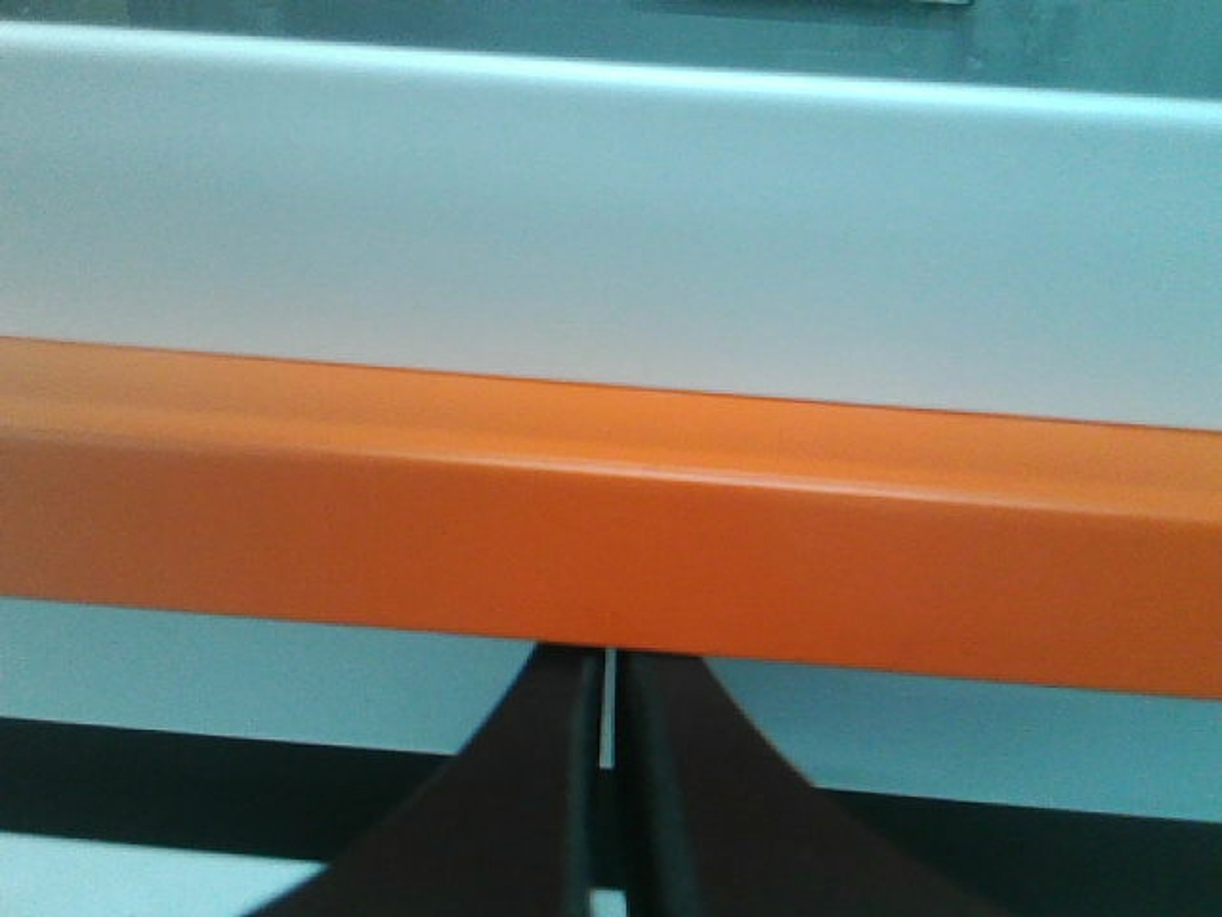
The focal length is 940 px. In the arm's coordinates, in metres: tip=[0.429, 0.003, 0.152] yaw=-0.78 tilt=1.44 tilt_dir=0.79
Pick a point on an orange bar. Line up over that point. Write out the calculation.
Orange bar: at (1007, 549)
Going straight down, the gripper lands at: (615, 663)
Error right in the picture ≈ 0.038 m
Error up in the picture ≈ -0.014 m, after correcting for the viewing angle (in raw pixels, the point is above the landing spot)
Picture right, in the arm's axes = (cos(yaw), sin(yaw)) = (cos(-0.78), sin(-0.78)) = (0.711, -0.703)
Picture up, in the arm's axes = (-sin(yaw), cos(yaw)) = (0.703, 0.711)
Move = error right * picture right + error up * picture up = 0.038 * (0.711, -0.703) + (-0.014) * (0.703, 0.711) = (0.017, -0.037) m
Target = tip + move = (0.429, 0.003) + (0.017, -0.037) = (0.446, -0.034) m
Distance to move = sqrt(0.017^2 + (-0.037)^2) = 0.041 m
Lined up to begin with (within 0.02 m)? 0.041 >= 0.02, so no
